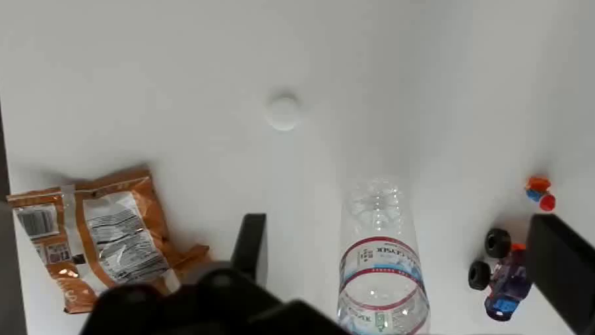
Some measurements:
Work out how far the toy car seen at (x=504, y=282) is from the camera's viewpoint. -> 425 mm
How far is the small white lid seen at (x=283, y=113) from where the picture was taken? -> 412 mm
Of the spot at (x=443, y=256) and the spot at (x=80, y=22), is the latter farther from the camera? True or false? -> false
